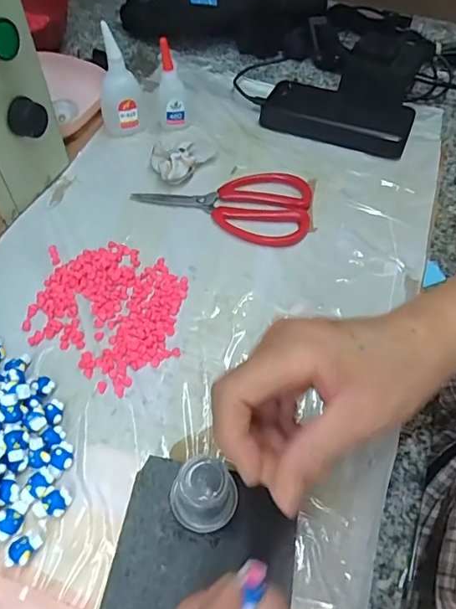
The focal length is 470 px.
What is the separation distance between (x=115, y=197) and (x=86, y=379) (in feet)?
0.652

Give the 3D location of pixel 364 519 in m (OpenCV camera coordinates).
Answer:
(0.084, 0.133, 0.292)

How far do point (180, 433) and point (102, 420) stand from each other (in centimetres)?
5.5

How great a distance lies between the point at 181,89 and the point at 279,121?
0.365ft

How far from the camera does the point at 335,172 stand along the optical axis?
0.477 meters

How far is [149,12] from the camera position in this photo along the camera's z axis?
68.1 centimetres

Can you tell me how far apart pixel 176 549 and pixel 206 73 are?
566 mm

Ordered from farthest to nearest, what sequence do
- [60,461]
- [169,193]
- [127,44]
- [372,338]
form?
[127,44]
[169,193]
[60,461]
[372,338]

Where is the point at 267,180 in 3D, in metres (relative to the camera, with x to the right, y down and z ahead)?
(0.039, -0.122, 0.458)

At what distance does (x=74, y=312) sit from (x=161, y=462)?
0.149m

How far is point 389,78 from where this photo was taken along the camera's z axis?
0.551 metres

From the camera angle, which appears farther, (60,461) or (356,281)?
(356,281)

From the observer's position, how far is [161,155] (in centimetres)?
45.3

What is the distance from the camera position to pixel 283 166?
1.565 feet

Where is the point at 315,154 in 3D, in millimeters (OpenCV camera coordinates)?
(93, -158, 494)

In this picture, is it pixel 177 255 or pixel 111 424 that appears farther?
pixel 177 255

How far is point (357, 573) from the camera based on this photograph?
273mm

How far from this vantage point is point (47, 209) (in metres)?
0.447

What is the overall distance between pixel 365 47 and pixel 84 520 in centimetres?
55.6

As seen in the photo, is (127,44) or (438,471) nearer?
(438,471)

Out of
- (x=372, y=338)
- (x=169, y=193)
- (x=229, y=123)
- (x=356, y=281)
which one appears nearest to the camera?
(x=372, y=338)

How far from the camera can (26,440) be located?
0.296 meters

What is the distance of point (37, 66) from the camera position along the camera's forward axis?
1.273ft
